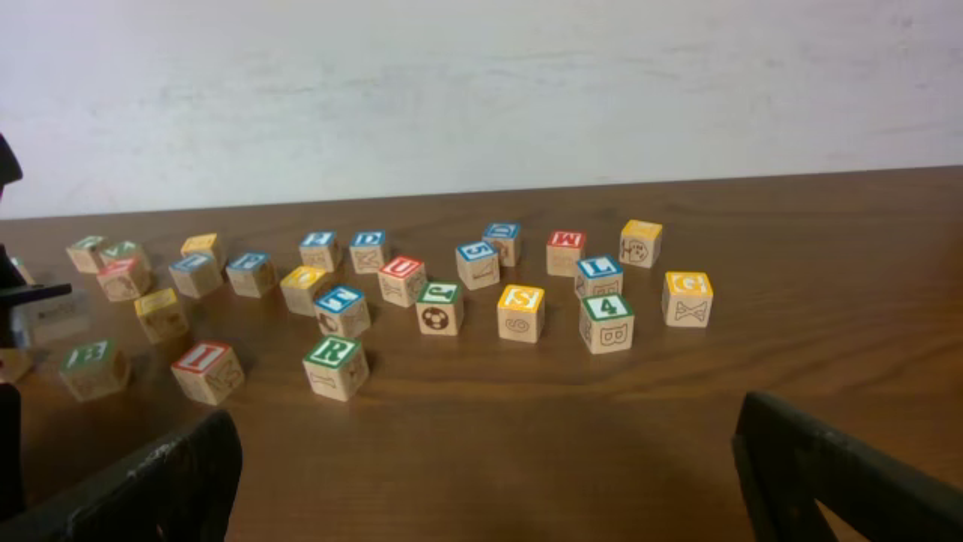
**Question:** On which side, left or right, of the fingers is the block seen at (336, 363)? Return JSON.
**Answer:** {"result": "left"}

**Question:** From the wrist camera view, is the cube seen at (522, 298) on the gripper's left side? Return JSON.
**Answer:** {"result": false}

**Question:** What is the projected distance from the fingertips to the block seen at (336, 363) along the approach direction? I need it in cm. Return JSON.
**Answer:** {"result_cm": 19.2}

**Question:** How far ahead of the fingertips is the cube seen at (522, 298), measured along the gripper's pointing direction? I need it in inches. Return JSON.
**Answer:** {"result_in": 9.8}

